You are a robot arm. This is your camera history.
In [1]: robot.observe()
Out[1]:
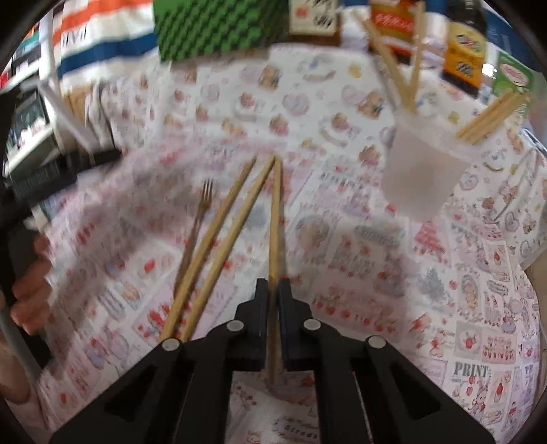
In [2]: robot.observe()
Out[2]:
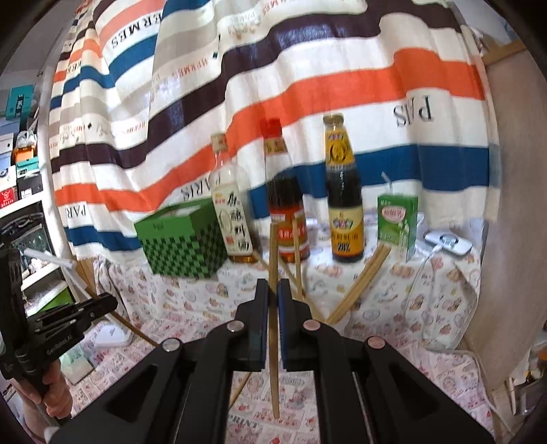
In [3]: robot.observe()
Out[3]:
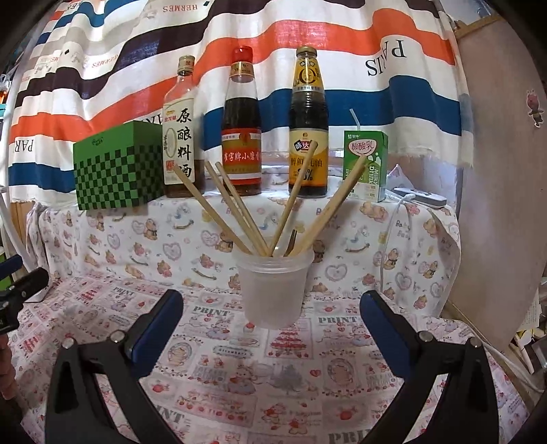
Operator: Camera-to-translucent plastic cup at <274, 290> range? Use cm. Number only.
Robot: 21.7
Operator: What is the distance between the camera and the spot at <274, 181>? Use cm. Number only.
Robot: 37.9
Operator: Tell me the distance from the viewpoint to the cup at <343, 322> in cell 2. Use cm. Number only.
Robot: 27.8
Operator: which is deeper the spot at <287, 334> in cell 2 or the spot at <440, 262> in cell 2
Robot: spot at <440, 262> in cell 2
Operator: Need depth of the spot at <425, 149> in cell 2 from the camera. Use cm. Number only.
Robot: 20.7
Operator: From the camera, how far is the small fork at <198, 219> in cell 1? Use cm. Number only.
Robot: 18.8
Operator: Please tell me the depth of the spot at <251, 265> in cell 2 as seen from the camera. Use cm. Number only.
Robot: 39.9
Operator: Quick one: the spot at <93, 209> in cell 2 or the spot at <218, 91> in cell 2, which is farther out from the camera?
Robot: spot at <93, 209> in cell 2
